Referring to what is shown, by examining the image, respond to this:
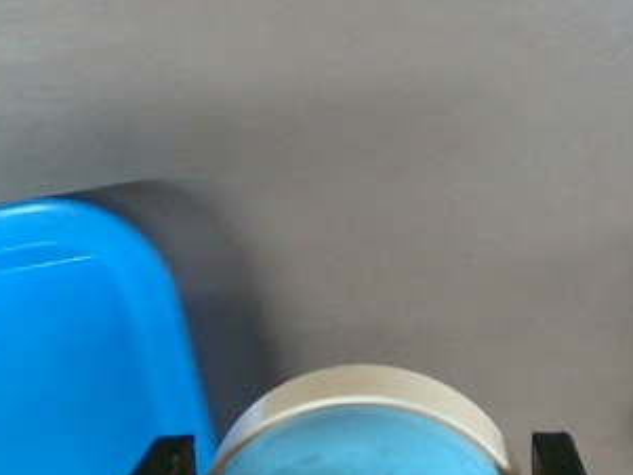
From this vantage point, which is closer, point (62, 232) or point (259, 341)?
point (62, 232)

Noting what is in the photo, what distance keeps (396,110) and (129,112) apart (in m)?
0.085

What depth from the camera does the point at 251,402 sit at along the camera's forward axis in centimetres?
28.5

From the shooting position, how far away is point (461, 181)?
25.6 cm

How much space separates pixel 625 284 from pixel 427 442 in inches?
6.07

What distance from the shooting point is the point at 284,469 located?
0.128 metres

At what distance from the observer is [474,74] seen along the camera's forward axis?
248 mm

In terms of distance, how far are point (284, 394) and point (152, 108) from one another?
0.149 meters

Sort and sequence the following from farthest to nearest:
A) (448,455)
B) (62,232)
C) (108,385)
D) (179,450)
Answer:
(108,385) > (62,232) > (179,450) > (448,455)

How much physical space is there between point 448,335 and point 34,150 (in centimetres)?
14.8

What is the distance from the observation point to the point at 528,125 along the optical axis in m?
0.249

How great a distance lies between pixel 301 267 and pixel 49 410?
10.0cm

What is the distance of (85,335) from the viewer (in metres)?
0.284

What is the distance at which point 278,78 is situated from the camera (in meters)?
0.257

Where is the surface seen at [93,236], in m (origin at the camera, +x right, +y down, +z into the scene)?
(-0.064, -0.001, 0.245)

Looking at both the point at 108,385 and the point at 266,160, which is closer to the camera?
the point at 266,160

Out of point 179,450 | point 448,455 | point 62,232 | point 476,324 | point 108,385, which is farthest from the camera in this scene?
point 108,385

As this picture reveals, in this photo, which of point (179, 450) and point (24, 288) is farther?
point (24, 288)

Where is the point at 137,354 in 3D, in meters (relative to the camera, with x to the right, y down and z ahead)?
(-0.058, 0.038, 0.282)

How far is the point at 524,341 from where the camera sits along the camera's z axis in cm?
26.6

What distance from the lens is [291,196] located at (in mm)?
266

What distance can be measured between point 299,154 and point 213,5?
0.176 feet

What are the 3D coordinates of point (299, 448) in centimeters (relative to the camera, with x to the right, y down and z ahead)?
(-0.2, 3.2, 12.9)
